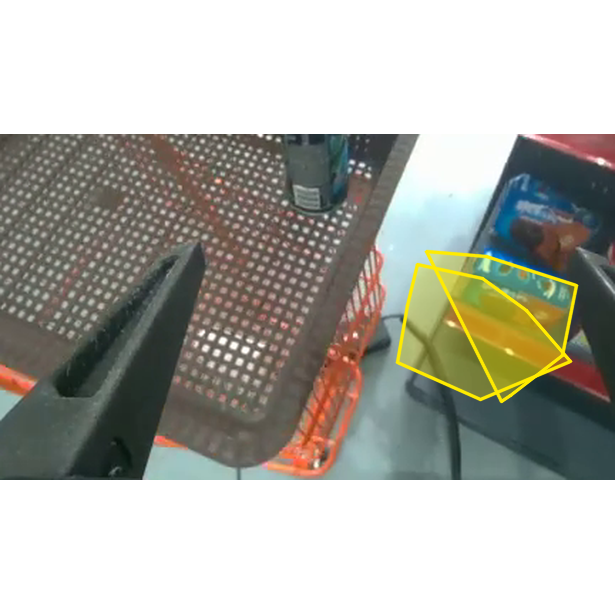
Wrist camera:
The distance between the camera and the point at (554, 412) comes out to 100.9 cm.
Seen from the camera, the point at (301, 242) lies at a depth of 42.8 cm.
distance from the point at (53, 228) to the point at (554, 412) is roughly 101.7 cm
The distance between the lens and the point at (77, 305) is 41.8 cm.
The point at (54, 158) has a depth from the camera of 49.0 cm.
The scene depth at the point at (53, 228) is 45.4 cm.
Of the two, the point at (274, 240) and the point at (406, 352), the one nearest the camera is the point at (274, 240).
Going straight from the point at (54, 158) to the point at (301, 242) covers 27.6 cm.
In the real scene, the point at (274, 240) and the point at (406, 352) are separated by 75.9 cm, point to point.
